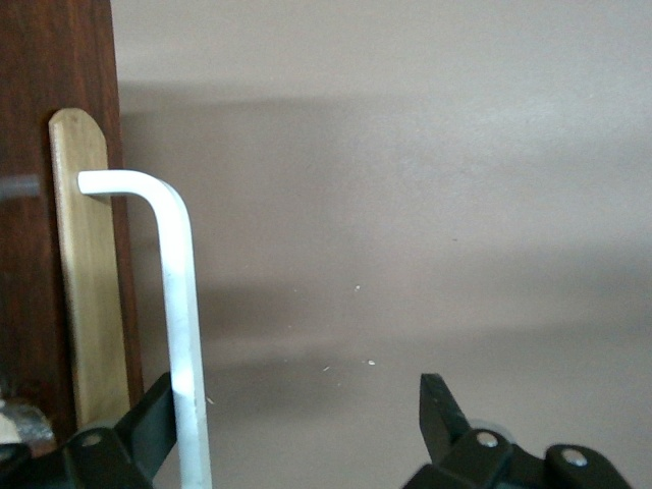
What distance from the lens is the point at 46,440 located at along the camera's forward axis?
0.123 meters

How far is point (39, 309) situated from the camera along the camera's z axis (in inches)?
4.87

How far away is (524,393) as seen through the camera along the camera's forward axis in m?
0.283

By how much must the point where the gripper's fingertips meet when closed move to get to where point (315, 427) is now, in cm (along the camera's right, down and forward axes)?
(0.0, 6.7, 12.0)

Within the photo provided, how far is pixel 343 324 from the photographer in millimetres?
280

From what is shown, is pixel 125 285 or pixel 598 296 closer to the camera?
pixel 125 285

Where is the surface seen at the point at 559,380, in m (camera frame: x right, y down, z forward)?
(0.166, 0.095, 0.282)

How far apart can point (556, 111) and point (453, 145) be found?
2.97 inches

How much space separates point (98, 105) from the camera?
15.1 cm

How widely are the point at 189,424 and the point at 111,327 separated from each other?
46 millimetres

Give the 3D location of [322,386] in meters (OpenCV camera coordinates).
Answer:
(-0.005, 0.099, 0.283)

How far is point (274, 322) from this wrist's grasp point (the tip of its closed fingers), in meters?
0.120

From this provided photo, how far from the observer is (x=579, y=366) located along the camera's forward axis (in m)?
0.282

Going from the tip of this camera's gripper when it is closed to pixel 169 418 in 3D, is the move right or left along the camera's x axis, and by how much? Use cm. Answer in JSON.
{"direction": "left", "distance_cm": 4.4}

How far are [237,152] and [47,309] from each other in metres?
0.174

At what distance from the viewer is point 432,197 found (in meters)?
0.276

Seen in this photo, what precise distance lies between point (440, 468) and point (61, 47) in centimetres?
17.6

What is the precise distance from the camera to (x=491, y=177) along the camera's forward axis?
275 millimetres

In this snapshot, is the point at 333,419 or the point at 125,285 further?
the point at 333,419

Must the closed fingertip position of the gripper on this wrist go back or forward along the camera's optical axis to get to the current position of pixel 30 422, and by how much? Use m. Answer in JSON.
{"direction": "back", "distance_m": 0.044}

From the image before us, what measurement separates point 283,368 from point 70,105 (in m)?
0.206

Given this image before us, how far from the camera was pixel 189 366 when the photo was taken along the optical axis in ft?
0.437

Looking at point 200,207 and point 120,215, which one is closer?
point 120,215

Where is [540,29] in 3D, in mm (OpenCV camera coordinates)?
(146, -152, 270)

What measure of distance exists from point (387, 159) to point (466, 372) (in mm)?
162
